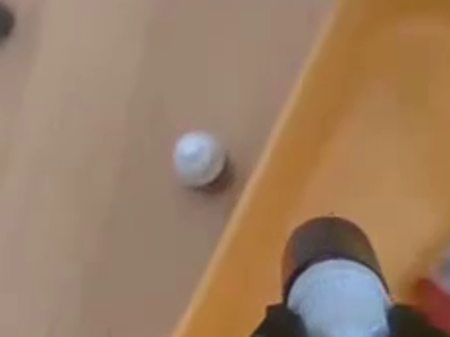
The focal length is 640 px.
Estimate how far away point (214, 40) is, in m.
0.26
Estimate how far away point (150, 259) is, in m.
0.26
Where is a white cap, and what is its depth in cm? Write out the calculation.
Location: (198, 148)
Endpoints: (174, 159), (225, 159)
Apparent size = 225 - 174 = 51 px
True size ≈ 1.9 cm
Depth = focal length × true size / apparent size = 640 × 1.9 / 51 = 23.8 cm
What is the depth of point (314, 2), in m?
0.26
